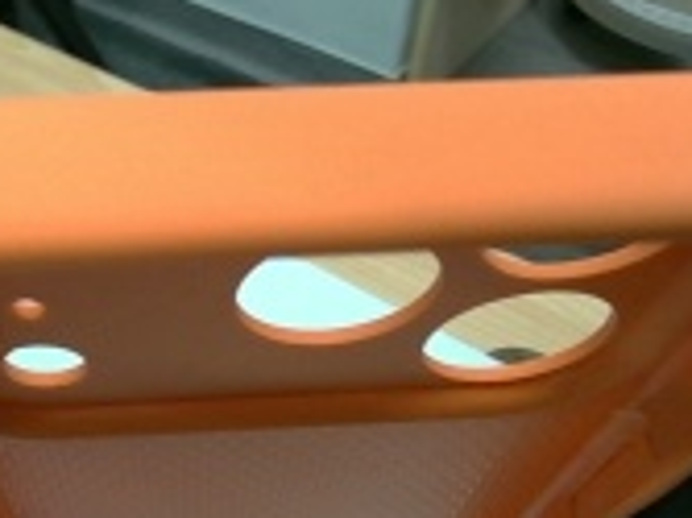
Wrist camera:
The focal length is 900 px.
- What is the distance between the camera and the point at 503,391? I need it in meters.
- about 0.080 m
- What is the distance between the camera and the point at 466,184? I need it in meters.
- about 0.050 m
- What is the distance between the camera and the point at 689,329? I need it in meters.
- about 0.073 m
